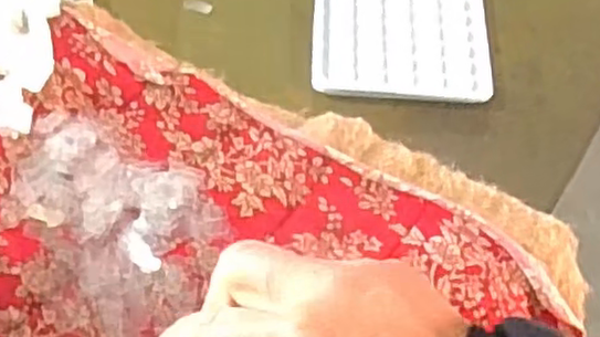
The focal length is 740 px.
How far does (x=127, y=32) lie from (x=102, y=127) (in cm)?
5.7

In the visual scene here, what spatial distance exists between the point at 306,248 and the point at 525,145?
132 mm

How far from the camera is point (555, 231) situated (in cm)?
35.1

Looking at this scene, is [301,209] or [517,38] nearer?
[301,209]

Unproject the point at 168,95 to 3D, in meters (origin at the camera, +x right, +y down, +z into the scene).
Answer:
(-0.066, -0.037, 0.378)

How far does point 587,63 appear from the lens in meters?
0.428

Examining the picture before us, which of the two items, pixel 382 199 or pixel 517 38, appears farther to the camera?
pixel 517 38

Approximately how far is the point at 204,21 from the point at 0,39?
4.32 inches

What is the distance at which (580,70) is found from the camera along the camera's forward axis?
0.422 meters

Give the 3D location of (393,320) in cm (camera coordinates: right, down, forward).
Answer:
(3.1, 5.1, 24.7)

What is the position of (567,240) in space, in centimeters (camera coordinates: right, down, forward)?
(12.7, 3.4, 35.2)

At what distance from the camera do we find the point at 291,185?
35.5cm

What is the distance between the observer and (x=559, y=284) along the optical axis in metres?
0.351

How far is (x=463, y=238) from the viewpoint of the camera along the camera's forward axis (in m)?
0.343

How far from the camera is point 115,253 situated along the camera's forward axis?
33.5cm

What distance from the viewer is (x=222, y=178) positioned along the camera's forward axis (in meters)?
0.359

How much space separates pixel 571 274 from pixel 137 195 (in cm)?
20.8

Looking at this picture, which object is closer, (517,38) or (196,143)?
(196,143)

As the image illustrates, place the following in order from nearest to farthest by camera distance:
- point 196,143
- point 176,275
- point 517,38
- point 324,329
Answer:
point 324,329, point 176,275, point 196,143, point 517,38

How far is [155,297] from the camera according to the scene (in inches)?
12.83

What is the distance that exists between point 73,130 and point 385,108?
159 mm

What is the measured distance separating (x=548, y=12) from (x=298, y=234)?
224 mm

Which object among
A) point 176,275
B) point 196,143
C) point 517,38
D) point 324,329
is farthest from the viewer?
point 517,38
